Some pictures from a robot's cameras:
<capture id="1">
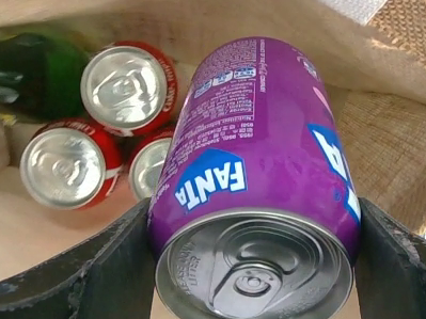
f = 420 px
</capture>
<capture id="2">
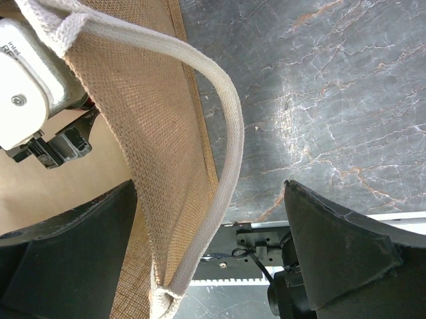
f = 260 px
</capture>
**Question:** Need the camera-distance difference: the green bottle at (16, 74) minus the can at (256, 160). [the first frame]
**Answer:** Roughly 145 mm.

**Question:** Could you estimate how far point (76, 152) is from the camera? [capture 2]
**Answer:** Estimated at 181 mm.

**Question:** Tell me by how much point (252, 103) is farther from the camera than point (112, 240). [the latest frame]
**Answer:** About 229 mm further away.

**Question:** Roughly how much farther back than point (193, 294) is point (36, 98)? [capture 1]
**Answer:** 155 mm behind.

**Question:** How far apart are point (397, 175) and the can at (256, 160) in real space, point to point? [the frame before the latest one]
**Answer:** ~106 mm

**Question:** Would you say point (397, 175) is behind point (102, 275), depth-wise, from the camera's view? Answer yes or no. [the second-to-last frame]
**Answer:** Yes

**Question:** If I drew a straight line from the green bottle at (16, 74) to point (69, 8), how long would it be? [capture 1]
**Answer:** ~52 mm

